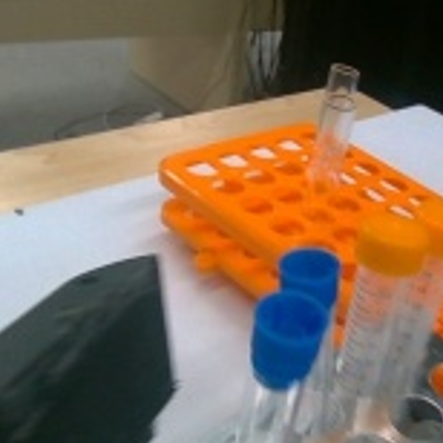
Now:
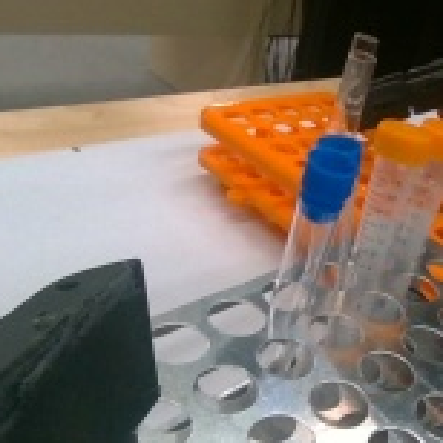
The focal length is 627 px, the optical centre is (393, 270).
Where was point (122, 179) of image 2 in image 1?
[72, 246]
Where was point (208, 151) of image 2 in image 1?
[170, 205]
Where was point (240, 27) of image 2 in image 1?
[220, 23]
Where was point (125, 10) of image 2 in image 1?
[98, 13]
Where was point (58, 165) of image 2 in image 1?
out of view
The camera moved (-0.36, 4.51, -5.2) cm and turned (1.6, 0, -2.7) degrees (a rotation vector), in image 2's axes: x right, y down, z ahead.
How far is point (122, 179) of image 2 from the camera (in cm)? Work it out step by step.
In image 1: (72, 246)
Lens distortion: small
With the camera's turn undone = (72, 246) rotated by (-1.6, 0, 2.7) degrees = (73, 248)
Shift in y = 248 - 179 = 69 px
Pixels from centre = 248 - 270 = -22 px
Depth = (focal length * move down - pixels from centre * move ahead) / shift = (627 * 4.51 - (-22) * (-5.2)) / 69 = (2827.77 - 114.4) / 69 = 2713.37 / 69 = 39.3 cm
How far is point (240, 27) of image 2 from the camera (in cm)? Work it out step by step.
In image 1: (220, 23)
Lens distortion: small
With the camera's turn undone = (220, 23) rotated by (-1.6, 0, 2.7) degrees = (233, 35)
Shift in y = 35 - 27 = 8 px, too small to triangulate
Depth ~ 181.3 cm
